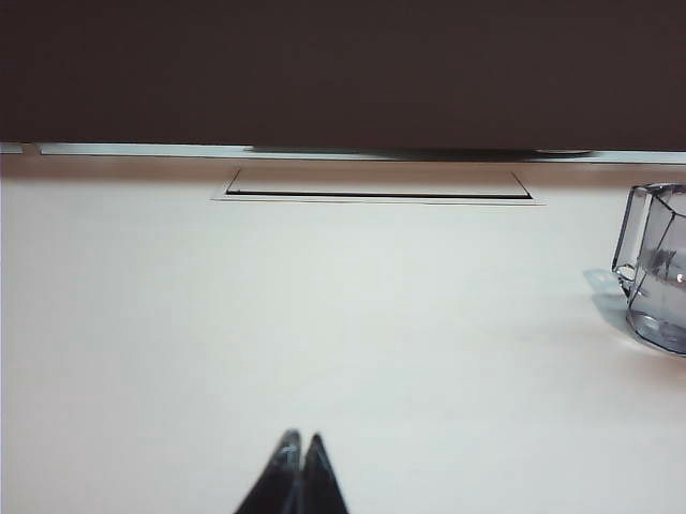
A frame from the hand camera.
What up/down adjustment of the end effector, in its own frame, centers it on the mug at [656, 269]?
Down by 0.092 meters.
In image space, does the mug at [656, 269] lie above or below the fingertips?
Above.
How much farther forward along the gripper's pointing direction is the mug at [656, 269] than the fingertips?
~0.231 meters.
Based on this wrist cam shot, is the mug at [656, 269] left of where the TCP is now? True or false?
False.
